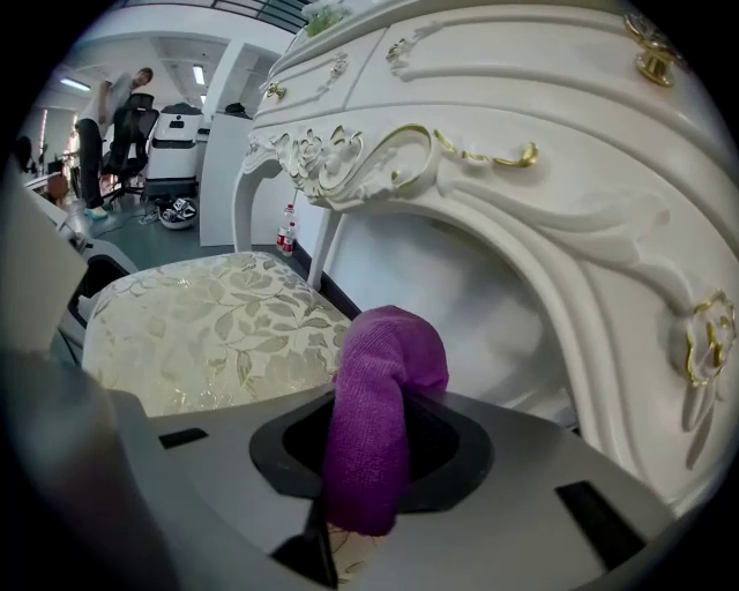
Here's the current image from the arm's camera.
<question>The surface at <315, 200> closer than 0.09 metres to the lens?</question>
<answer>No</answer>
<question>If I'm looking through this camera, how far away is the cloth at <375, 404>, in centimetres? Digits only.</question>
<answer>7.0</answer>
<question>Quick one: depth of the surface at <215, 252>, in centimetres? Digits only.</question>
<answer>79.7</answer>
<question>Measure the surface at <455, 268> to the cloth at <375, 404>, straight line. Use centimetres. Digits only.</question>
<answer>46.6</answer>
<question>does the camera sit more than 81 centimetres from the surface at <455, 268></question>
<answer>No</answer>
